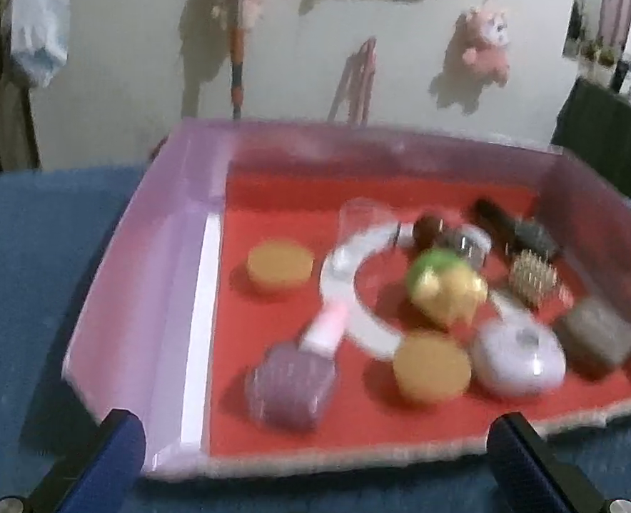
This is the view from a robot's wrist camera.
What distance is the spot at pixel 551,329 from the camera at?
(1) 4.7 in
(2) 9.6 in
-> 2
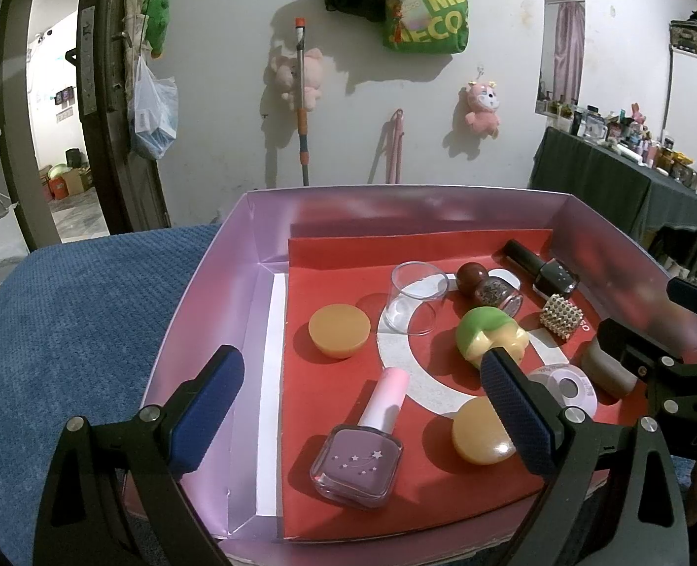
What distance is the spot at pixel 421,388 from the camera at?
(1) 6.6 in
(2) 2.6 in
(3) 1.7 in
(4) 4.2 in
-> 1
